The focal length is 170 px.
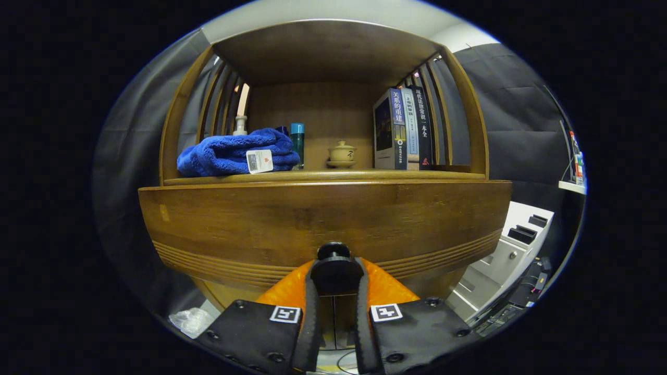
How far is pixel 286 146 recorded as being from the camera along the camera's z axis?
0.957ft

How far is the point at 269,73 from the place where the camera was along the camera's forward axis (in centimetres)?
41.3

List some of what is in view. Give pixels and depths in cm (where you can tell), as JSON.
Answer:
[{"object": "small lidded teacup", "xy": [342, 153], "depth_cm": 48.3}, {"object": "counter", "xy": [323, 176]}, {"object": "pump bottle", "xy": [240, 125], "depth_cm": 41.8}, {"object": "folded blue towel", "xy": [234, 152], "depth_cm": 19.7}, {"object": "teal bottle", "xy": [297, 141], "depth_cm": 46.7}, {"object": "white cabinet", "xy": [508, 255]}]

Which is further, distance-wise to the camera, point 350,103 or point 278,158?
point 350,103

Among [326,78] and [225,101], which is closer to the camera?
[225,101]

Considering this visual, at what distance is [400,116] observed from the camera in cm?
37.2

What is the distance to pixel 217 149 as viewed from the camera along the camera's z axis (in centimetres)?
16.7

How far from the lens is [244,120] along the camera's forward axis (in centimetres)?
42.6

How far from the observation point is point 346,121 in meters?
0.562

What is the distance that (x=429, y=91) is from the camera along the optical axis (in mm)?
342

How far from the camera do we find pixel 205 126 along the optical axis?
28.5 centimetres

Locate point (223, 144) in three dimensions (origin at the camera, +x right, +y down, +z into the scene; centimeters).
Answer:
(-14.3, -7.2, 17.1)

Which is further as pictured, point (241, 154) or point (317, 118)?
point (317, 118)

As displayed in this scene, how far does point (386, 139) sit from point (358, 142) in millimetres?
158

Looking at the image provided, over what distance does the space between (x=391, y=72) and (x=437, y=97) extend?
23.4 centimetres

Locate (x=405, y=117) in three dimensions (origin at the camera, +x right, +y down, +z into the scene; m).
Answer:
(0.175, -0.224, 0.369)

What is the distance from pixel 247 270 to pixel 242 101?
0.608 metres

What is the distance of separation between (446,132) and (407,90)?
0.174 metres
